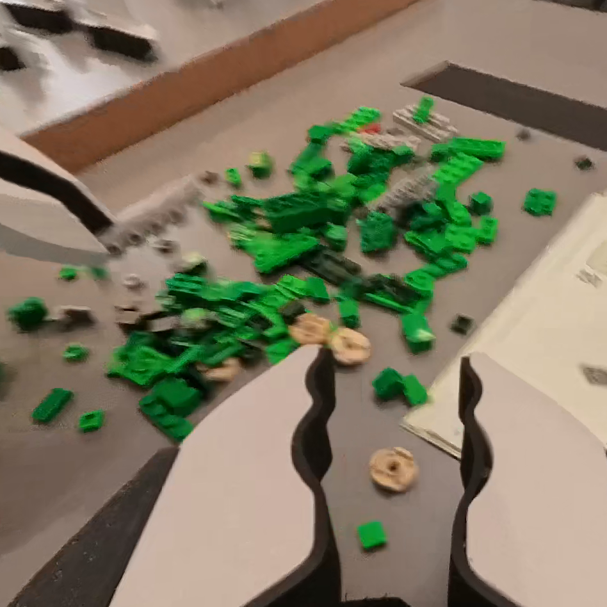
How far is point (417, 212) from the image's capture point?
0.27 meters

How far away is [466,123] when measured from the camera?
0.34 meters

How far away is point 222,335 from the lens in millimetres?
242

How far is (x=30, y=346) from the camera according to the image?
267 millimetres

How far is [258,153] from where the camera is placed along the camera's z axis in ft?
1.13

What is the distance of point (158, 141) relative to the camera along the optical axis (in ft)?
1.31

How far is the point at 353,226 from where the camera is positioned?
11.32 inches

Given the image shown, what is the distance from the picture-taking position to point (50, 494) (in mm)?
202

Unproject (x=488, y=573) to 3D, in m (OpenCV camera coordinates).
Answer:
(0.025, 0.037, 0.062)

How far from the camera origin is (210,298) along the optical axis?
254 millimetres
